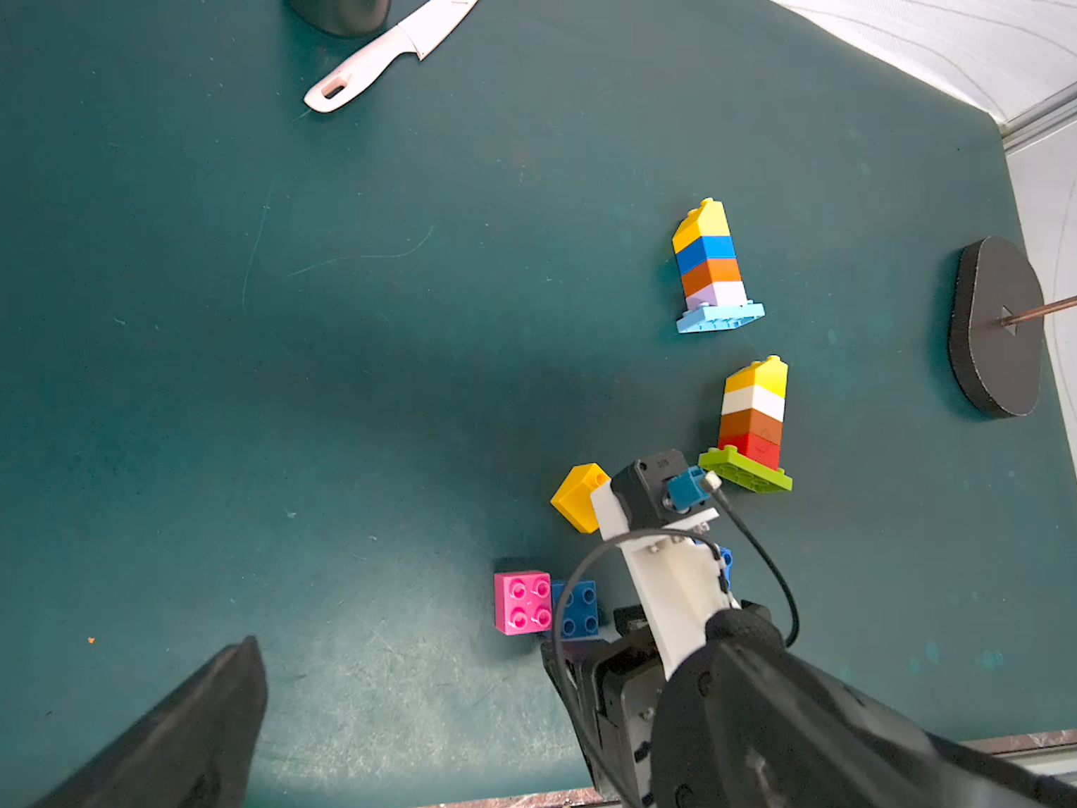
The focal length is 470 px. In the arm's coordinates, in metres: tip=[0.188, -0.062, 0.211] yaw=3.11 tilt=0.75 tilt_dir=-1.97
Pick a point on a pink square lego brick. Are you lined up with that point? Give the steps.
Pink square lego brick: at (521, 588)
Spot straight below the gripper: (380, 576)
Gap right in the picture ≈ 0.084 m
Gap up in the picture ≈ -0.007 m
Picture right, in the arm's axes = (cos(yaw), sin(yaw)) = (cos(3.11), sin(3.11)) = (-1.000, 0.032)
Picture up, in the arm's axes = (-sin(yaw), cos(yaw)) = (-0.032, -1.000)
Move = gap right × picture right + gap up × picture up = 0.084 × (-1.000, 0.032) + (-0.007) × (-0.032, -1.000) = (-0.084, 0.010) m
Target = tip + move = (0.188, -0.062) + (-0.084, 0.010) = (0.104, -0.052) m
Distance to move = √((-0.084)² + 0.010²) = 0.085 m
Lined up (within 0.02 m)? 0.085 ≥ 0.02, so no
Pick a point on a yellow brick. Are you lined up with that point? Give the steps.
Yellow brick: at (704, 221)
Spot straight below the gripper: (380, 576)
Gap right in the picture ≈ 0.238 m
Gap up in the picture ≈ 0.251 m
Picture right, in the arm's axes = (cos(yaw), sin(yaw)) = (cos(3.11), sin(3.11)) = (-1.000, 0.032)
Picture up, in the arm's axes = (-sin(yaw), cos(yaw)) = (-0.032, -1.000)
Move = gap right × picture right + gap up × picture up = 0.238 × (-1.000, 0.032) + 0.251 × (-0.032, -1.000) = (-0.246, -0.243) m
Target = tip + move = (0.188, -0.062) + (-0.246, -0.243) = (-0.058, -0.305) m
Distance to move = √((-0.246)² + (-0.243)²) = 0.346 m
Lined up (within 0.02 m)? 0.346 ≥ 0.02, so no
